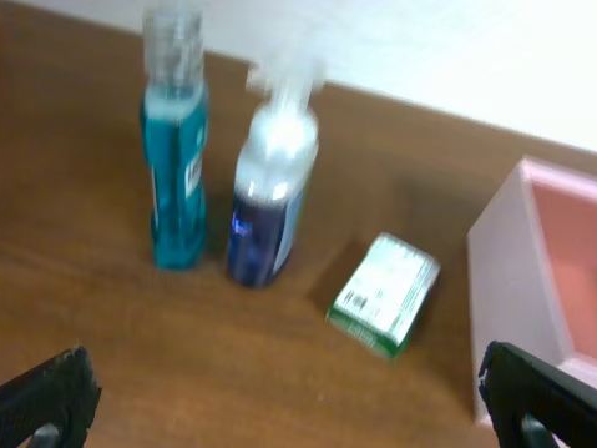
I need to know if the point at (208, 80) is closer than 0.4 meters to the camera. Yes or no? no
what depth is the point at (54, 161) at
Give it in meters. roughly 0.361 meters
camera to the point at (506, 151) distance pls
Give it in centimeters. roughly 52.8 centimeters
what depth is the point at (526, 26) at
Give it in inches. roughly 20.1 inches
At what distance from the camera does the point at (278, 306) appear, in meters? roughly 0.296 meters
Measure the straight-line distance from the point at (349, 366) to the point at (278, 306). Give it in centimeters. roughly 6.5 centimeters
